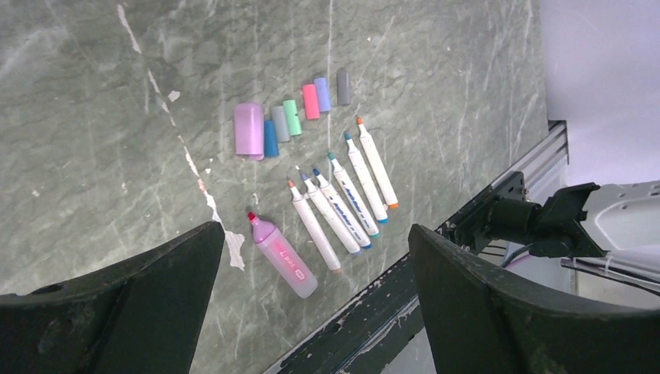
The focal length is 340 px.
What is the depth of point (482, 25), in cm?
45.5
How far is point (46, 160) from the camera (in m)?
0.21
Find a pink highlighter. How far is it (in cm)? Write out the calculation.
Pixel: (284, 258)
Endpoints: (269, 260), (290, 244)
Size in pixels = sqrt((290 - 269)^2 + (260 - 244)^2) = 26 px
True size ≈ 2.3 cm
Distance = focal length * true size / size in pixels = 340 * 2.3 / 26 = 30.1 cm
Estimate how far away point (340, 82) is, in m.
0.32
